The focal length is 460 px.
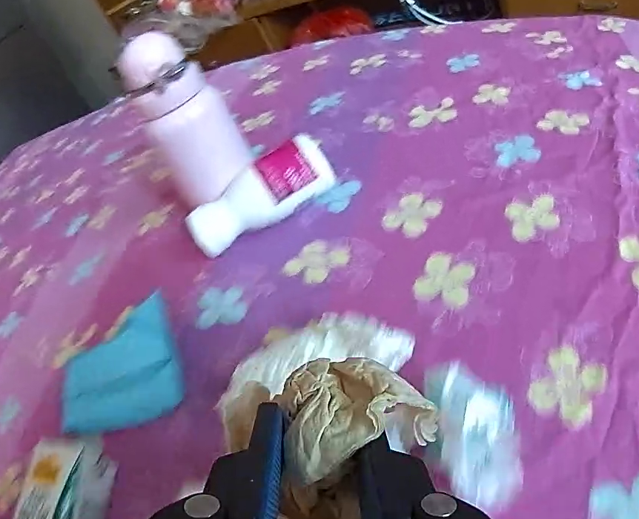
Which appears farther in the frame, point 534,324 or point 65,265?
point 65,265

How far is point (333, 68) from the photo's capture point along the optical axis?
1.744 ft

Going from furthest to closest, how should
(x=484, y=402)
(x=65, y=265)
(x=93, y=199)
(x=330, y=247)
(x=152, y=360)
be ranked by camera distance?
1. (x=93, y=199)
2. (x=65, y=265)
3. (x=330, y=247)
4. (x=152, y=360)
5. (x=484, y=402)

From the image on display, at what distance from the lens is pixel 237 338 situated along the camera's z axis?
11.20 inches

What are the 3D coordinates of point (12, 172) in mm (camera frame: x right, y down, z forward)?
(-702, -219, 874)

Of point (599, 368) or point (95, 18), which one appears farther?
point (95, 18)

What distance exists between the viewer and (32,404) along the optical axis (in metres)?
0.314

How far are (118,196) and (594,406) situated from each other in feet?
1.677

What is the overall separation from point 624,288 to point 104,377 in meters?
0.321

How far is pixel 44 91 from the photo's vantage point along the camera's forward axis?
5.150ft

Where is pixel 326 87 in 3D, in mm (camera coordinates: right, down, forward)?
(9, -196, 496)

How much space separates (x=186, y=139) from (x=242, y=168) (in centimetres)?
5.3

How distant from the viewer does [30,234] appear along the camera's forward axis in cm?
55.7

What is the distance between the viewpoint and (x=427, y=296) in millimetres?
257

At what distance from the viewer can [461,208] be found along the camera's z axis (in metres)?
0.296

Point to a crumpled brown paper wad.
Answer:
(349, 407)

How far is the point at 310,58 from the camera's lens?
0.585 meters

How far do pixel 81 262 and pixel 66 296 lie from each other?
4.4 cm
